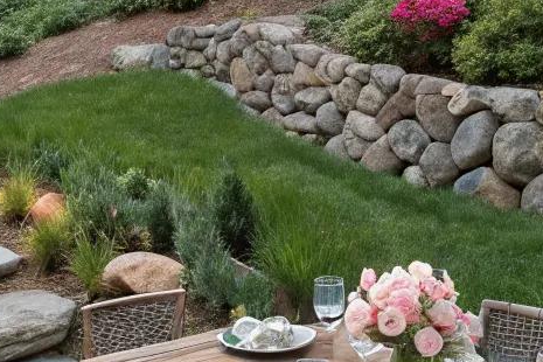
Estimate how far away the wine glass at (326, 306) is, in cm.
278.1
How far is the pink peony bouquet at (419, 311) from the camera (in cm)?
214.6
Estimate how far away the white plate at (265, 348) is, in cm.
277.3
